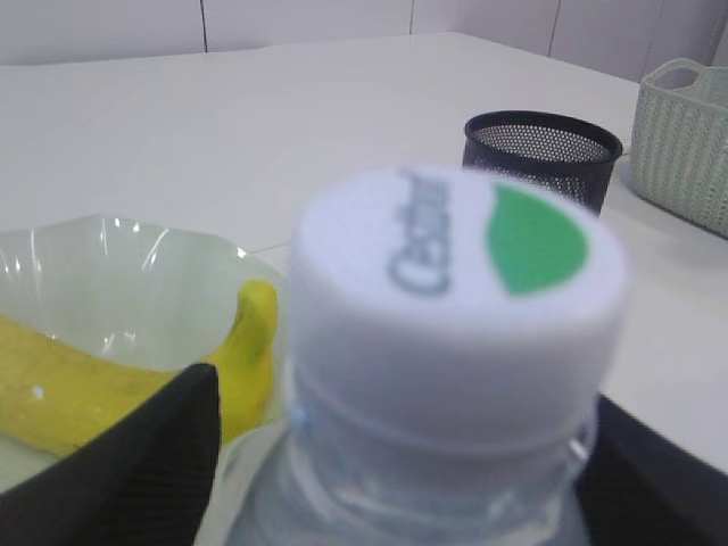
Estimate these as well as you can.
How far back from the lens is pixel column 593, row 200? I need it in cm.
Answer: approximately 28.9 centimeters
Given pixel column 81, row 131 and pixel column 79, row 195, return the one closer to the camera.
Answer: pixel column 79, row 195
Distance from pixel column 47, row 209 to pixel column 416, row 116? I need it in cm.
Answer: approximately 39.6 centimeters
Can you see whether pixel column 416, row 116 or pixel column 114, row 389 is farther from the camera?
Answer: pixel column 416, row 116
